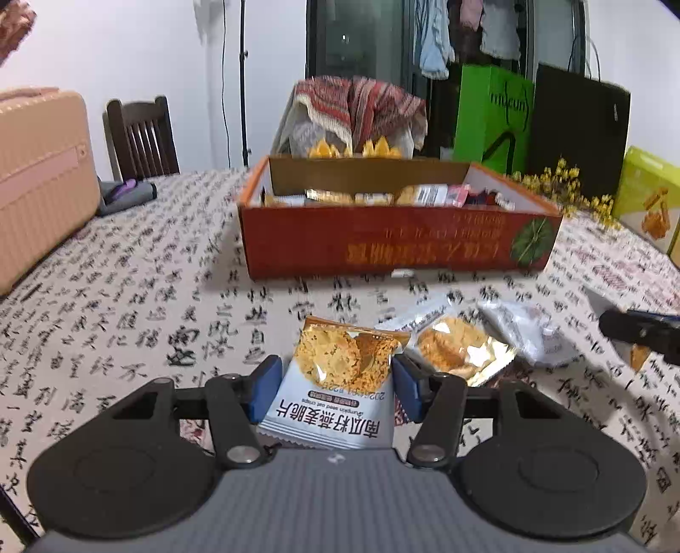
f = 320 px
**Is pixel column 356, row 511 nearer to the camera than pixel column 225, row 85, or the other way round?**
pixel column 356, row 511

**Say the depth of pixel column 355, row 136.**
1.08 metres

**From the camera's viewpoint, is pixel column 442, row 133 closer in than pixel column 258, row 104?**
no

